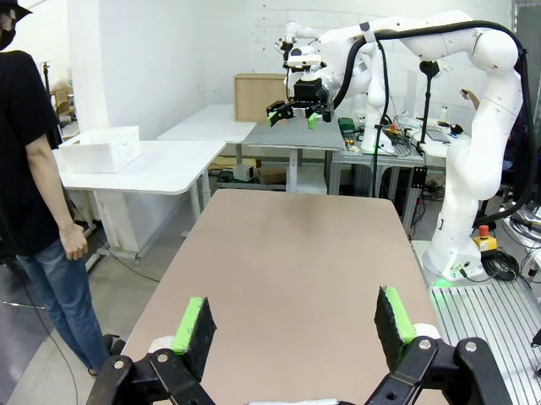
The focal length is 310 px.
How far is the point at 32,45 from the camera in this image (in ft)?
8.370

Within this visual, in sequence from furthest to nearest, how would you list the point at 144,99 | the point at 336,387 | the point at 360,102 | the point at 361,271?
the point at 360,102 → the point at 144,99 → the point at 361,271 → the point at 336,387

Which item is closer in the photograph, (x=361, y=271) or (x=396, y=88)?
(x=361, y=271)

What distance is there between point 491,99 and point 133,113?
6.477 ft

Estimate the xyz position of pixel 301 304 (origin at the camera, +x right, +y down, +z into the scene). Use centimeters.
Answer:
(6.0, 19.5, 59.9)

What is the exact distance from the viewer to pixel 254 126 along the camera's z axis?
2267 millimetres

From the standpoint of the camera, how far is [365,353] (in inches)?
19.16

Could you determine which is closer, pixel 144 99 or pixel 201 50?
pixel 144 99

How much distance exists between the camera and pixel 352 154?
74.44 inches

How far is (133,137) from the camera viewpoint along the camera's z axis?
4.548 feet

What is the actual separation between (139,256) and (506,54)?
2.373m

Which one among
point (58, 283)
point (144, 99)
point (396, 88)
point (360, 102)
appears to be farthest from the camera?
point (396, 88)

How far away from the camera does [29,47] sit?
256.5 cm

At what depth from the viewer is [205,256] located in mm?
737

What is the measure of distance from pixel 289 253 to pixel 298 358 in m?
0.298

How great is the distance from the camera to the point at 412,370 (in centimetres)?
7.5

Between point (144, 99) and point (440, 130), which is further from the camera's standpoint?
point (440, 130)

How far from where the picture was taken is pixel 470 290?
78.2cm

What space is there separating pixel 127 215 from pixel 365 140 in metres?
1.756

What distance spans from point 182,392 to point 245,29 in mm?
3817

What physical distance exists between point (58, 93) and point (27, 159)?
7.031 ft

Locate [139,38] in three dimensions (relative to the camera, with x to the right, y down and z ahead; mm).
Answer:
(-923, -1191, 1779)

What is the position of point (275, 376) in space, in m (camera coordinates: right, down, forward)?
(0.006, 0.278, 0.453)
